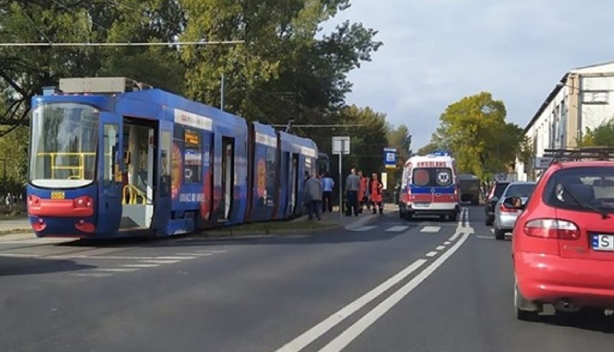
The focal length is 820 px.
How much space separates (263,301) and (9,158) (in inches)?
2196

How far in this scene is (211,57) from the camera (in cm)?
4450

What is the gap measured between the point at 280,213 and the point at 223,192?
6.31m

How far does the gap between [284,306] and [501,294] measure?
10.4 ft

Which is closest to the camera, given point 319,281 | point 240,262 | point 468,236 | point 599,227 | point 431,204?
point 599,227

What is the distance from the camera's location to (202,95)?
1735 inches

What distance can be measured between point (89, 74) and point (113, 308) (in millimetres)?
32020

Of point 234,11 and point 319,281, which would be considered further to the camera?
point 234,11

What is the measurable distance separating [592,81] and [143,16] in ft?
163

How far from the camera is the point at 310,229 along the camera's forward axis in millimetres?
23719

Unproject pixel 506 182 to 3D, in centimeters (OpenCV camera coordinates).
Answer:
(721, 23, 2967)

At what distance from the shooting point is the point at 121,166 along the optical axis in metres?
17.3

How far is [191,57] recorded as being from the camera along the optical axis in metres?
44.6

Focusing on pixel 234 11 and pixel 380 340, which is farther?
pixel 234 11

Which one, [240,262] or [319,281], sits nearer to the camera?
[319,281]

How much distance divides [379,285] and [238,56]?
33755 millimetres

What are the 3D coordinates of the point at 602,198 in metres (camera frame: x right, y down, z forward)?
(2.92, 0.22, 8.16)

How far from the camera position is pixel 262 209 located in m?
26.8

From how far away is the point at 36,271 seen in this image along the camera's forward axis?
12.9 meters

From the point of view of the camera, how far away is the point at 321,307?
31.9 feet

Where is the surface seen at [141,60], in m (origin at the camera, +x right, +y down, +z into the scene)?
(-7.69, -5.39, 38.28)

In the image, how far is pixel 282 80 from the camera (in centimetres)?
5178

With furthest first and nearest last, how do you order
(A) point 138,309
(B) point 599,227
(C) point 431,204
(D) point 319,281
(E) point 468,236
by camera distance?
(C) point 431,204
(E) point 468,236
(D) point 319,281
(A) point 138,309
(B) point 599,227
